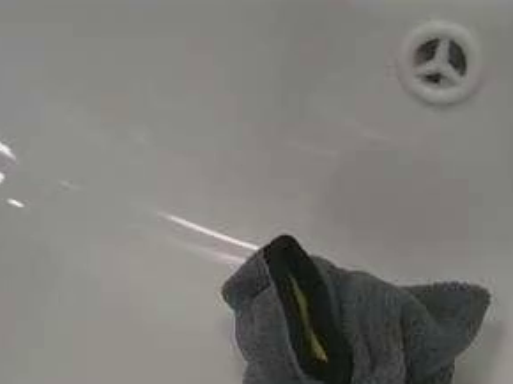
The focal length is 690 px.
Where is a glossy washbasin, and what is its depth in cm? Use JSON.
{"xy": [38, 130], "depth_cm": 29.7}
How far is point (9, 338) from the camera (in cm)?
27.8
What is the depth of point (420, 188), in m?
0.263
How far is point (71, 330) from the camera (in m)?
0.284
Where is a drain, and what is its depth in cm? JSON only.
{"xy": [439, 55], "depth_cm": 23.6}
